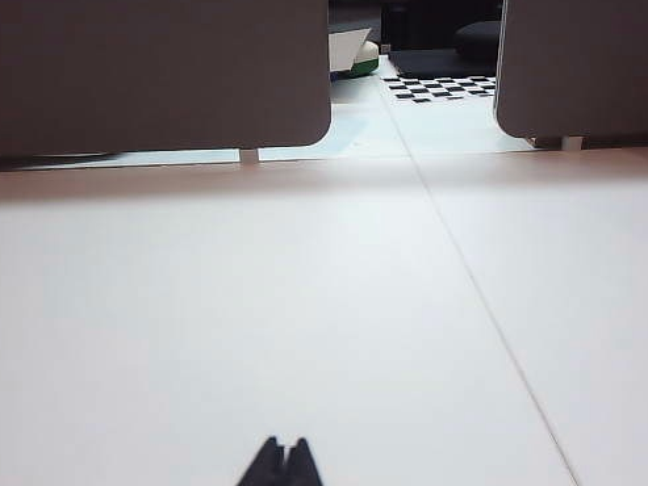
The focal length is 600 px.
Range to the surface at [55, 235]?
Answer: approximately 22.5 inches
From the camera's point of view, is the surface at [623, 168] or the surface at [224, 376] farther away?
Answer: the surface at [623, 168]
Quick one: depth of the surface at [377, 86]?
Answer: approximately 43.2 inches
What's the 3D distance the surface at [421, 326] to the surface at [427, 135]?
Answer: approximately 18.1 inches
